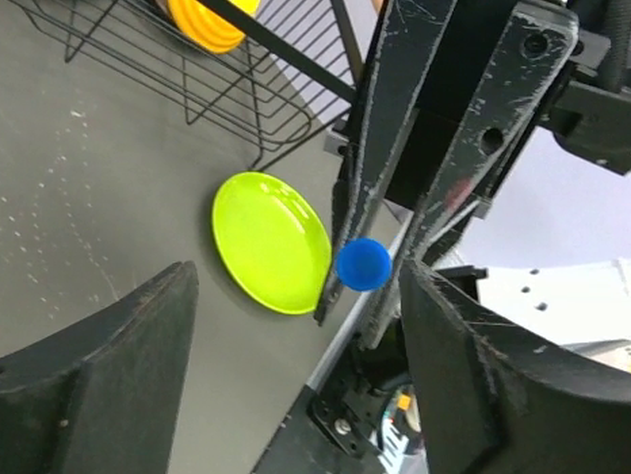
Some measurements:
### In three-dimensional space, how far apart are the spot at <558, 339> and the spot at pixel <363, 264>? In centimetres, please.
35.3 cm

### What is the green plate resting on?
The green plate is on a grey surface.

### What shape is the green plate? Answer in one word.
Round

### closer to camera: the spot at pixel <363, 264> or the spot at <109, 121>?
the spot at pixel <363, 264>

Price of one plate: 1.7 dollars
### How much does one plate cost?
1.7 dollars

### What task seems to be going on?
Handling dishes near a rack

